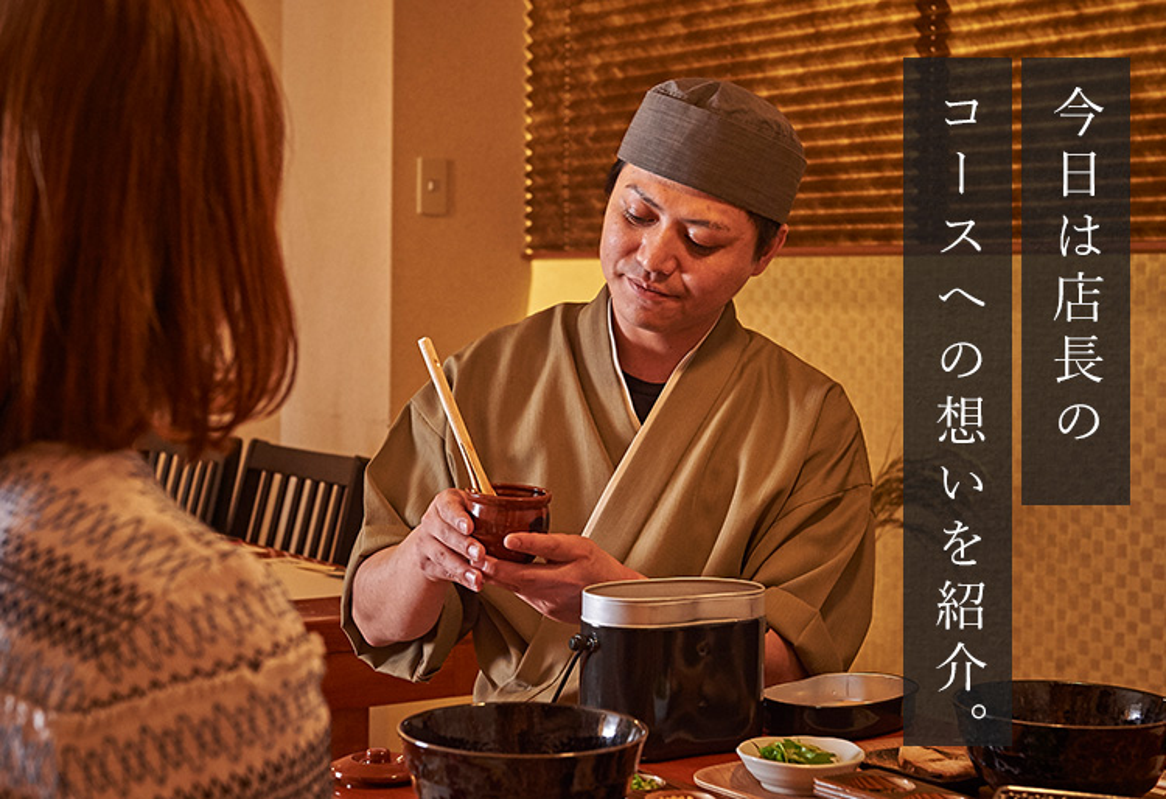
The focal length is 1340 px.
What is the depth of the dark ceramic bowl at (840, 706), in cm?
128.7
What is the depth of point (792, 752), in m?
1.138
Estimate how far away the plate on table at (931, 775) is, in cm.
113.6
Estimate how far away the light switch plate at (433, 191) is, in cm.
327.3
